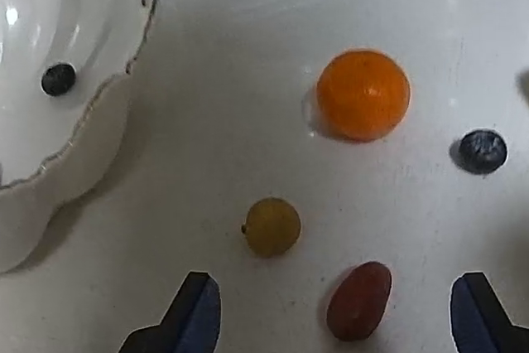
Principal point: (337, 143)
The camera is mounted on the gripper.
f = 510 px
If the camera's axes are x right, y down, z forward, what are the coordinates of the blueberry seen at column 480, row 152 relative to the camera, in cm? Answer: (6.5, 0.0, 22.1)
